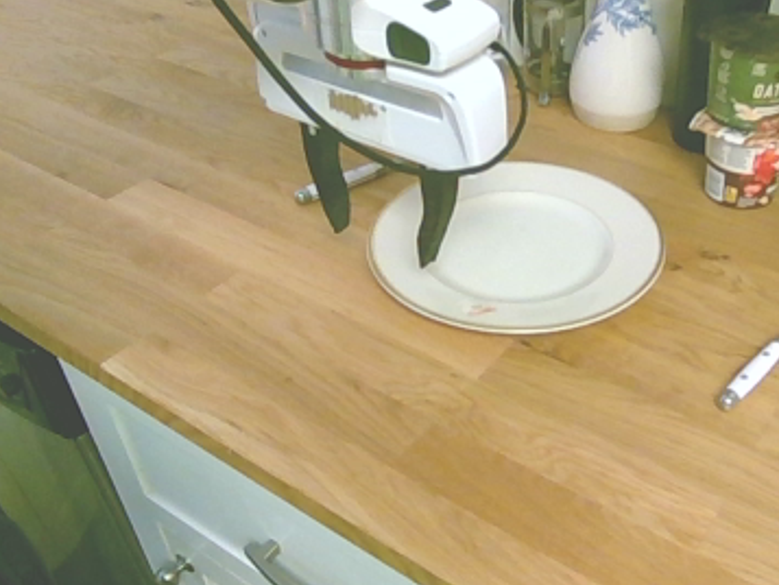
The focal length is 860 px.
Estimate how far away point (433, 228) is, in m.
0.631
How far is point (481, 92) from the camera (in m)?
0.543
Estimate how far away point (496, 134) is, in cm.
56.7
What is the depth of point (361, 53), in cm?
53.9
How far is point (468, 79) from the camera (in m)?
0.535
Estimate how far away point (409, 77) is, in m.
0.542
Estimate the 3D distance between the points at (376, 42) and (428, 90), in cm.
4.6
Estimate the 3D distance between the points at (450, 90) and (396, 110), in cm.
5.9
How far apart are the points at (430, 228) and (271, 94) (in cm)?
15.3
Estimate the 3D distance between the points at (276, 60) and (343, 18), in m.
0.108
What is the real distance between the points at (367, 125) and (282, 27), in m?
0.088
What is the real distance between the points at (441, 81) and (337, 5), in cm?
7.7
